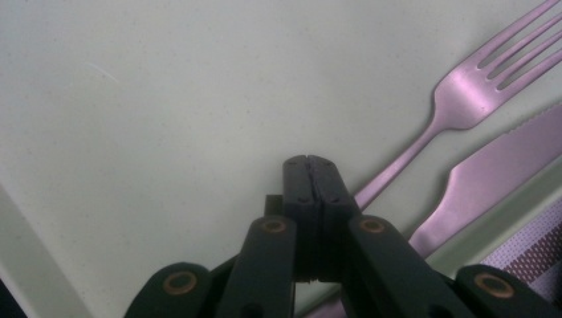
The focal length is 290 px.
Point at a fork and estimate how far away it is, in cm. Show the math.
Location: (479, 85)
Opposite edges: (441, 79), (475, 124)
Size in the image = √((475 - 441)² + (124 - 79)²) = 56 px
True size ≈ 2.3 cm
Depth = focal length · true size / size in the image = 290 · 2.3 / 56 = 11.9 cm
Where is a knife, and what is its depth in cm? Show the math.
Location: (487, 176)
Opposite edges: (472, 155), (504, 197)
Size in the image = √((504 - 472)² + (197 - 155)²) = 53 px
True size ≈ 2.0 cm
Depth = focal length · true size / size in the image = 290 · 2.0 / 53 = 10.9 cm
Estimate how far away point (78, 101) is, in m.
0.11
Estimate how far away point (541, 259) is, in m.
0.12
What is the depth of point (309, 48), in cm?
11.5
